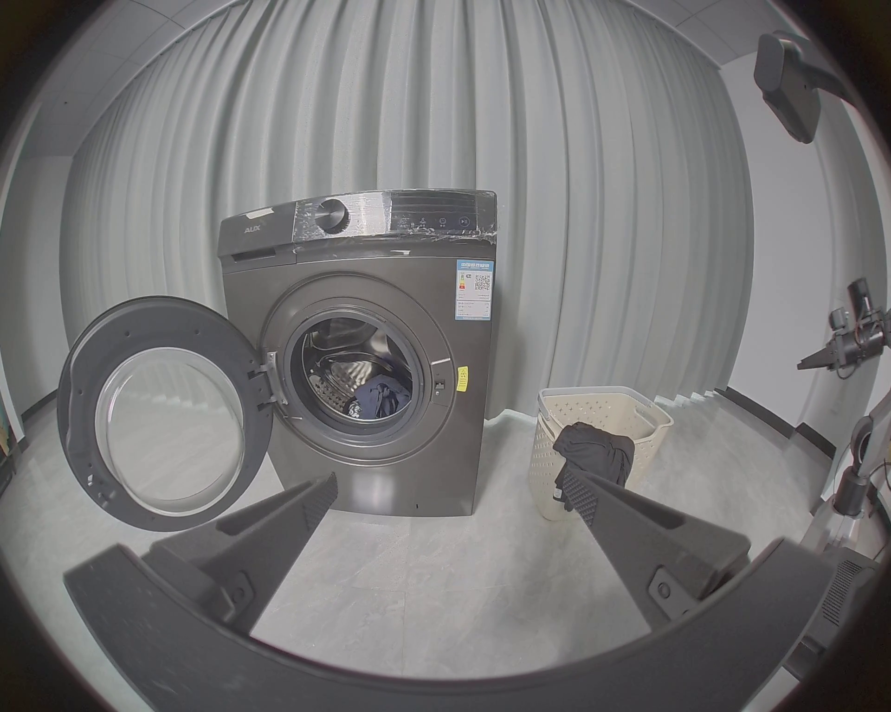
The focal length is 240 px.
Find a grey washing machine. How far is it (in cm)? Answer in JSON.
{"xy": [360, 297], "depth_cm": 43.7}
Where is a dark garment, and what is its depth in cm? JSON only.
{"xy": [382, 397], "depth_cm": 65.0}
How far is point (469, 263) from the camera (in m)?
0.41
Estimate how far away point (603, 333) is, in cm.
105.4
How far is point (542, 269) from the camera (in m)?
0.95
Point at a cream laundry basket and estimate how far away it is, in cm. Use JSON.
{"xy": [614, 409], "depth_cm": 74.1}
